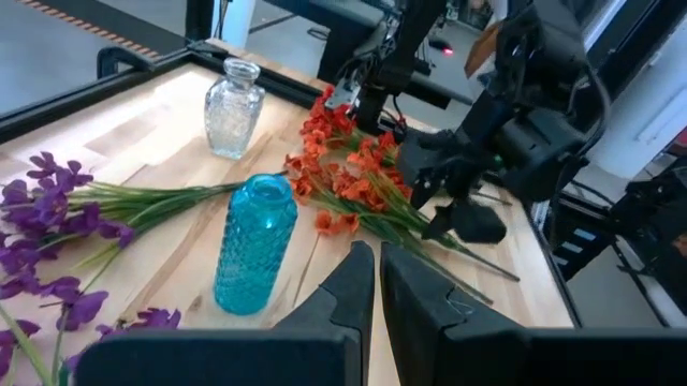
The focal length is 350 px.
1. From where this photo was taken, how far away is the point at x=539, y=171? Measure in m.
0.310 metres
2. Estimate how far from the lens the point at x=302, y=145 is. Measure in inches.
23.1 inches
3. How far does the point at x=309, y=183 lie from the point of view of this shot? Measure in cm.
47.7 centimetres
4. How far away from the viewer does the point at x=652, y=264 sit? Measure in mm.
2542 millimetres
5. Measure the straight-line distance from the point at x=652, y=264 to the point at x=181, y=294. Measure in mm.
3307 millimetres
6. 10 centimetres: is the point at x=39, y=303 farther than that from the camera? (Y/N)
Y
